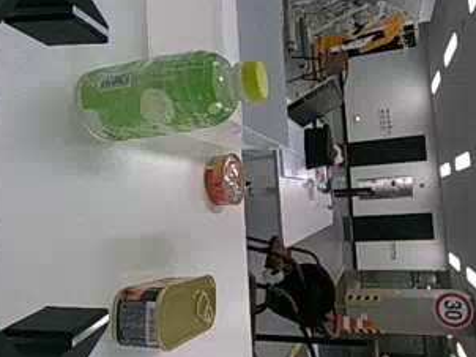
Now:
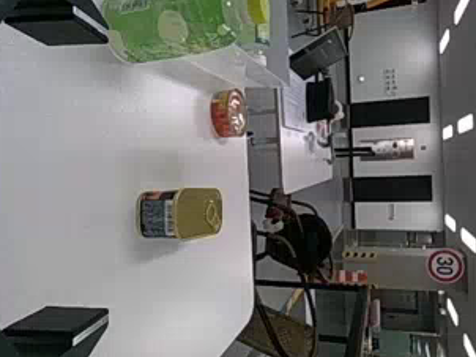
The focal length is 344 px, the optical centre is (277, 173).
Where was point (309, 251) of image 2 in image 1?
[311, 302]
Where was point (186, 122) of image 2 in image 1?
[176, 196]
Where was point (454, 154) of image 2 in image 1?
[453, 191]
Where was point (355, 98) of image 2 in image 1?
[352, 138]
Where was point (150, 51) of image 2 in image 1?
[132, 130]
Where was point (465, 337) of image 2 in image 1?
out of view
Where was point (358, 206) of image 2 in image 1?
[359, 245]
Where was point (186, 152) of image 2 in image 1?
[176, 230]
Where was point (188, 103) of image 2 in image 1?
[178, 174]
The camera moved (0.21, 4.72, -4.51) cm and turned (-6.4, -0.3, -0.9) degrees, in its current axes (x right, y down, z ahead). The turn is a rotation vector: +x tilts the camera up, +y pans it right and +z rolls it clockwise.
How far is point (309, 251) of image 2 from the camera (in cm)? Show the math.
Match in image 1: (311, 302)
Lens distortion: small
With the camera's turn undone = (311, 302) rotated by (6.4, 0.3, 0.9) degrees = (310, 260)
Parallax in y = 260 - 251 = 9 px, too small to triangulate
Estimated depth: about 178.6 cm
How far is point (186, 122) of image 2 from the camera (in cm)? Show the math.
Match in image 1: (176, 196)
Lens distortion: small
With the camera's turn undone = (176, 196) rotated by (6.4, 0.3, 0.9) degrees = (178, 156)
Parallax in y = 156 - 122 = 34 px
Pixels from centre = 156 - 173 = -17 px
Depth = (focal length * move down - pixels from centre * move ahead) / parallax = (344 * 4.72 - (-17) * (-4.51)) / 34 = (1623.68 - 76.67) / 34 = 1547.01 / 34 = 45.5 cm
